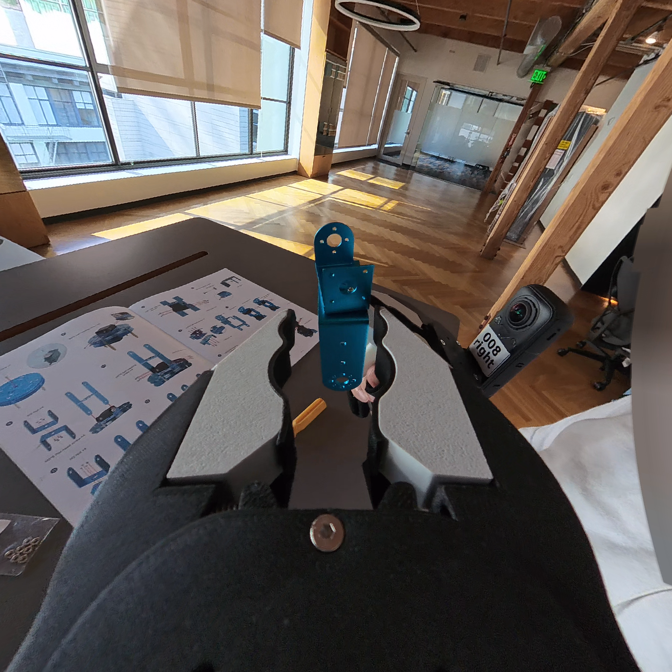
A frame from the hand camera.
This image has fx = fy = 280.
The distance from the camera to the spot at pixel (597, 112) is 4.151 metres.
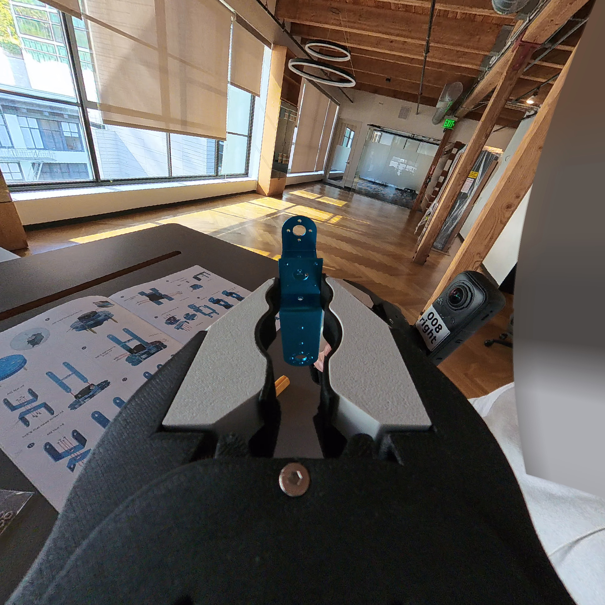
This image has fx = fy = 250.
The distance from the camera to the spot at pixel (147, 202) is 3.734 metres.
